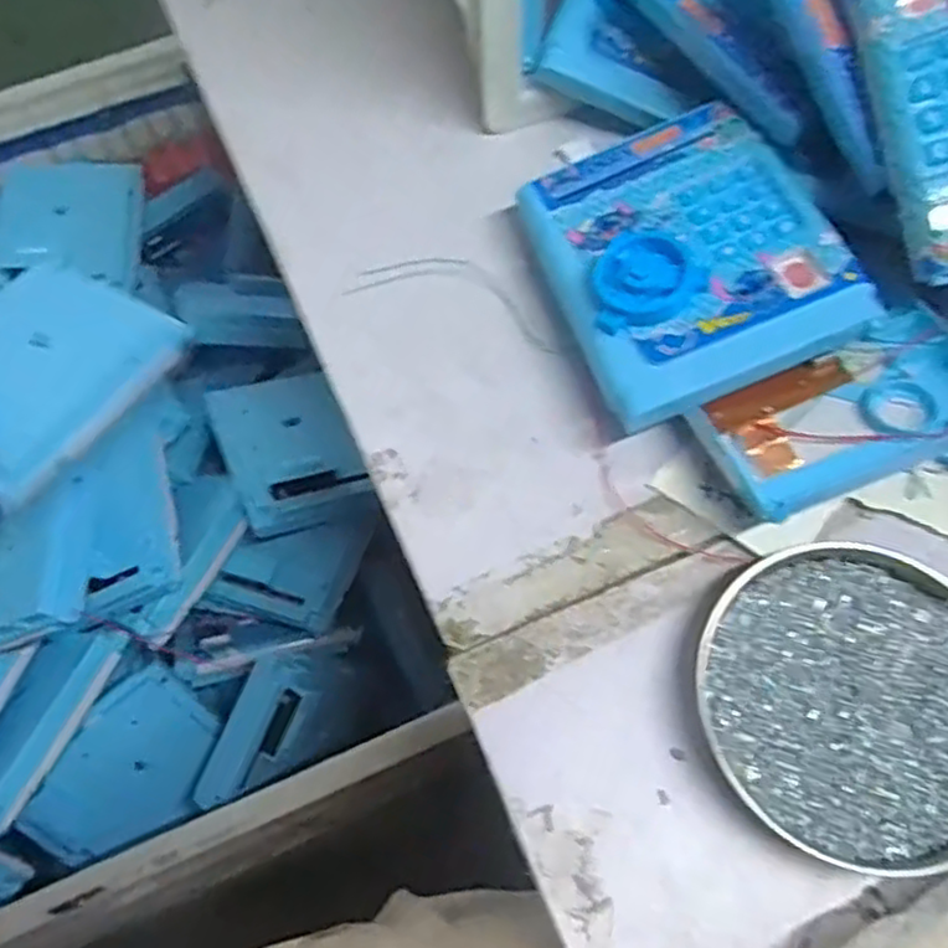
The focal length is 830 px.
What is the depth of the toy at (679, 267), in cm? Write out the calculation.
Edges: (565, 323), (817, 208)
True size ~ 14.1 cm
Apparent size = sqrt((817 - 565)**2 + (323 - 208)**2) = 277 px
Depth = focal length * true size / apparent size = 830 * 14.1 / 277 = 42.2 cm
